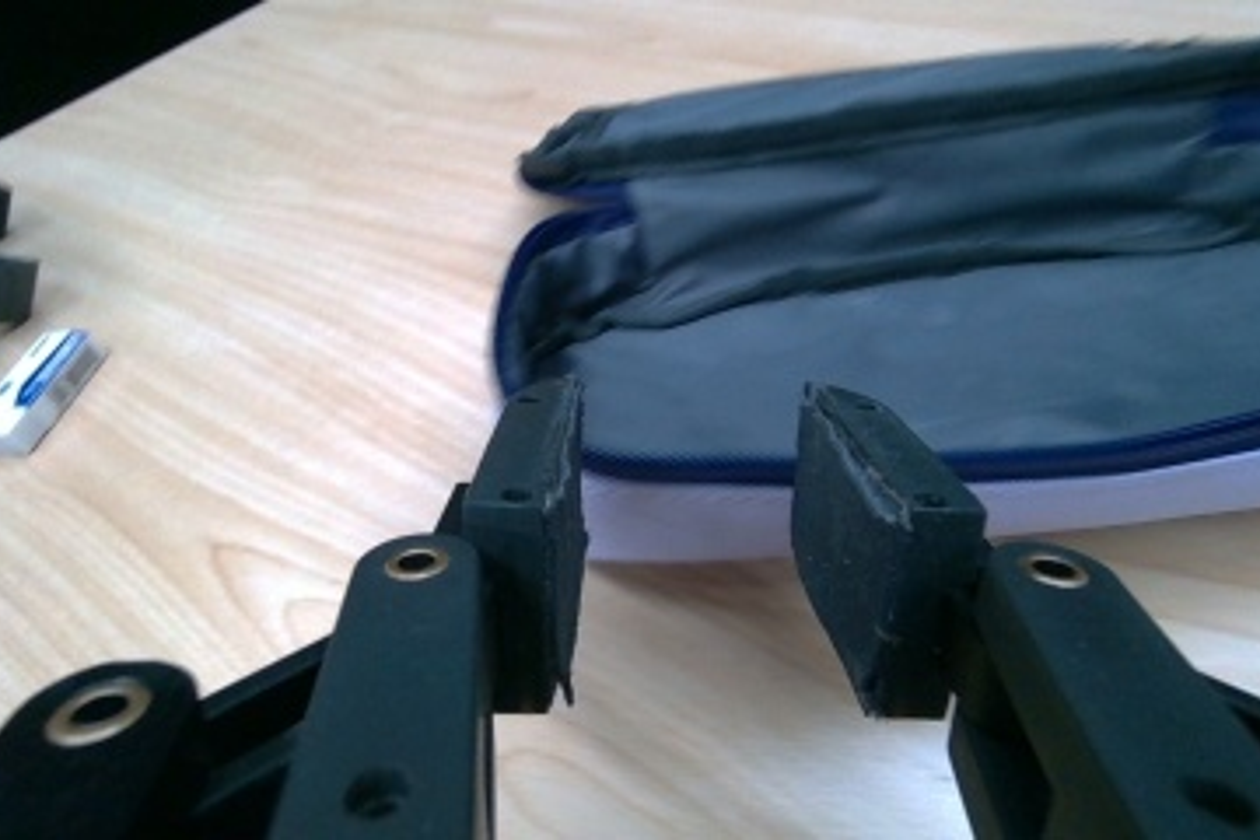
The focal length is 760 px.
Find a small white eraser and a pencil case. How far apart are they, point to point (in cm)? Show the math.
Small white eraser: at (40, 386), depth ≈ 22.9 cm
Pencil case: at (1034, 239), depth ≈ 21.3 cm
Offset in the image plane ≈ 29.6 cm
Depth offset = 22.9 - 21.3 = 1.6 cm
Total distance = sqrt(offset in the image plane^2 + depth offset^2) = sqrt(29.6^2 + 1.6^2) = 29.6 cm
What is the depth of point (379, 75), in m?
0.369
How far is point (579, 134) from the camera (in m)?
0.249
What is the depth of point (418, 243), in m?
0.271
